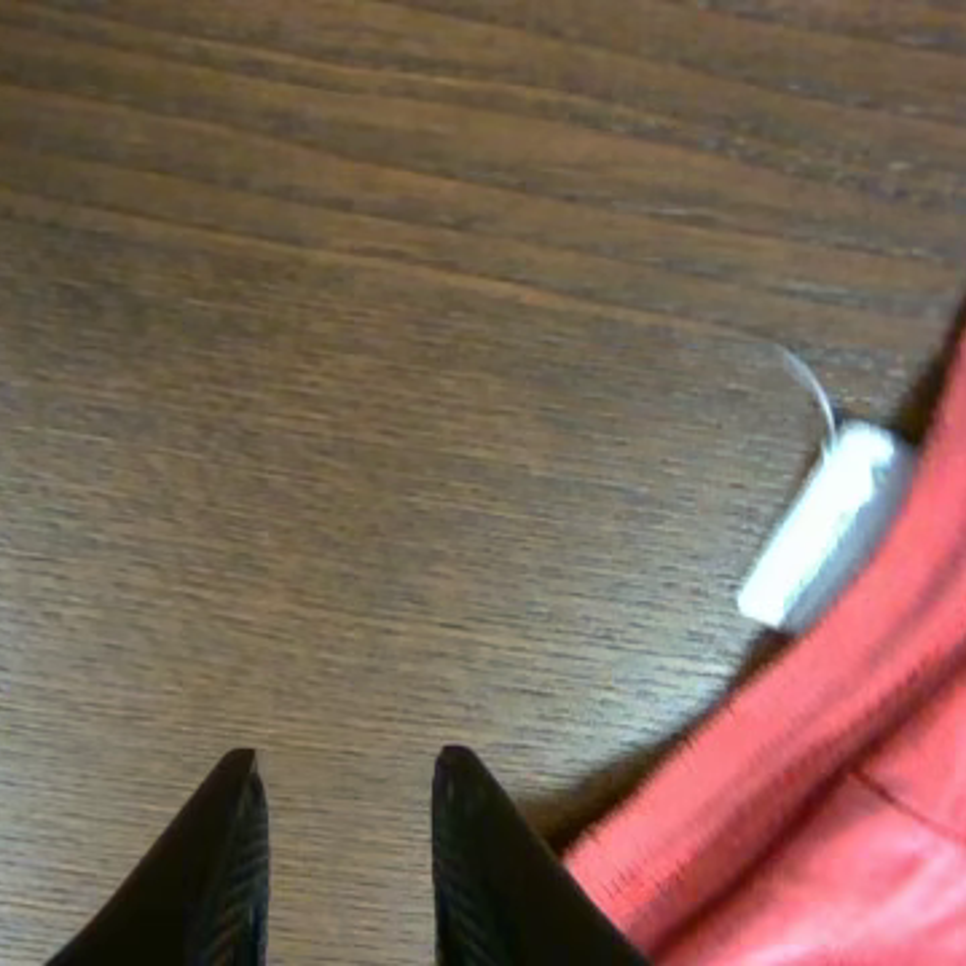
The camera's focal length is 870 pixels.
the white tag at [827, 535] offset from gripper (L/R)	Right 7.2 centimetres.
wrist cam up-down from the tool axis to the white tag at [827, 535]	Up 0.8 centimetres.
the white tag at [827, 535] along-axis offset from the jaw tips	4.4 centimetres.
